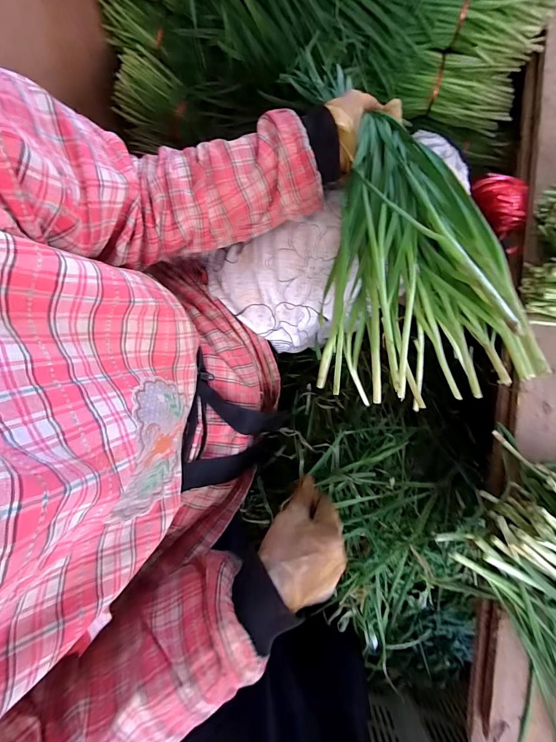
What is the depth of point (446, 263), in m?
0.241
